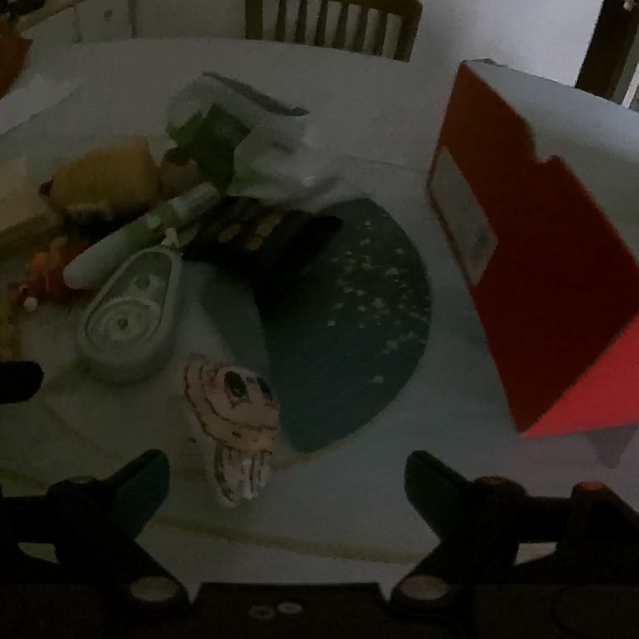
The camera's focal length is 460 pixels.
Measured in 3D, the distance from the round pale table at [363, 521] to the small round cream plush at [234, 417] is 7.1 cm.
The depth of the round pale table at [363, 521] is 18.2 cm.
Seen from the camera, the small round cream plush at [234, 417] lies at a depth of 16.8 cm.
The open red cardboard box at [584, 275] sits 15.6 cm from the camera.
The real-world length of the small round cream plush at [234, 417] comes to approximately 5.4 cm.
